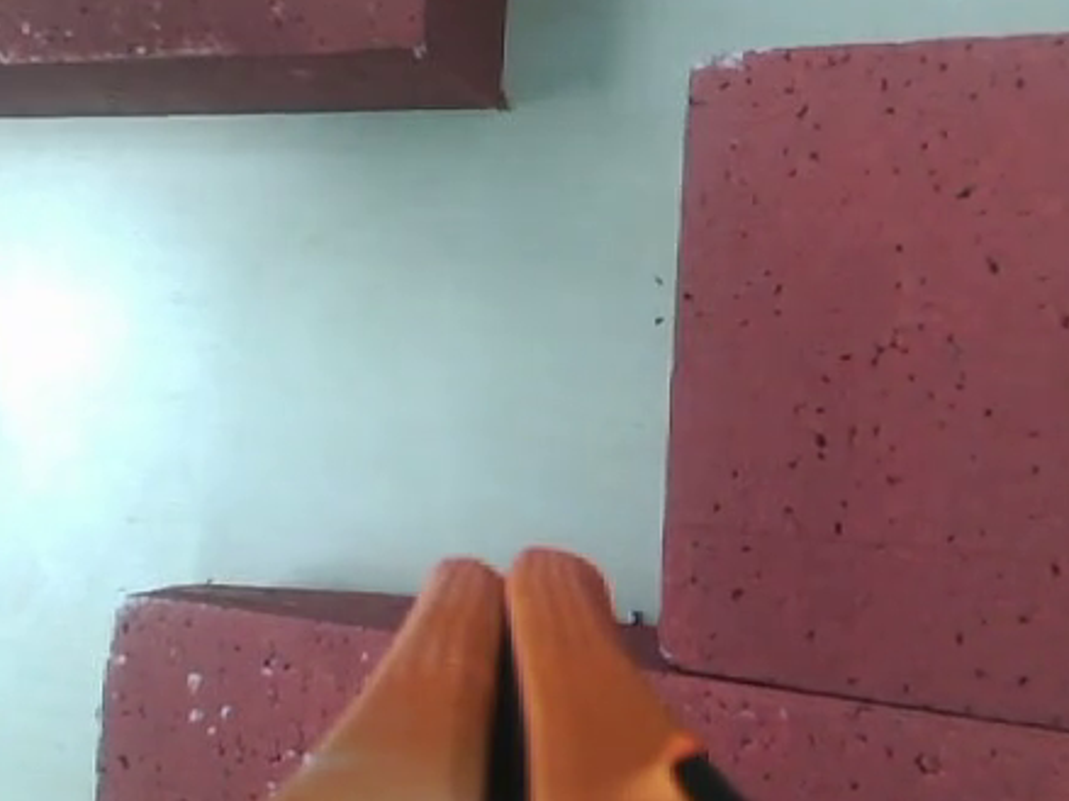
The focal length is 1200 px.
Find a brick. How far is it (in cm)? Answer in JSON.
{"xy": [987, 415], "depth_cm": 20.8}
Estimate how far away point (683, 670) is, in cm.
22.5
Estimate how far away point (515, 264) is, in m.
0.298
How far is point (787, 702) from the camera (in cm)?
21.4
